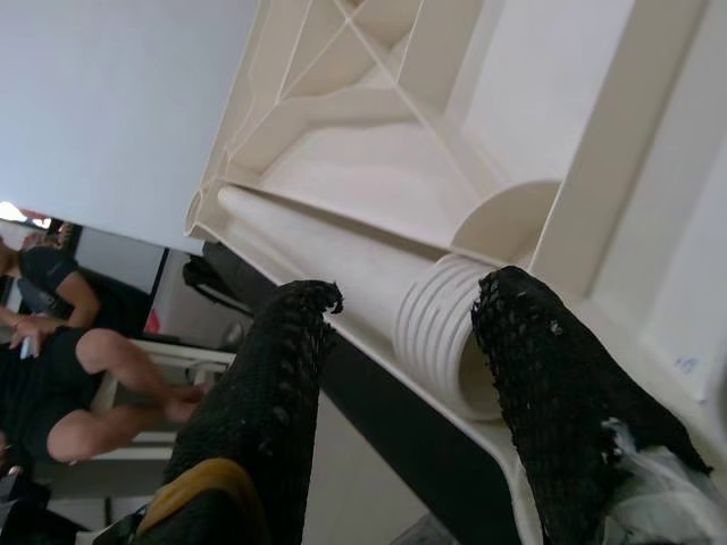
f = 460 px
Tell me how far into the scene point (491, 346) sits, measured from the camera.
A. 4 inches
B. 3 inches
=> A. 4 inches
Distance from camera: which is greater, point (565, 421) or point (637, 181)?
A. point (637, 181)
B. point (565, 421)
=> A. point (637, 181)
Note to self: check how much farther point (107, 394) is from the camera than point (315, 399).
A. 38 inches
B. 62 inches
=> A. 38 inches
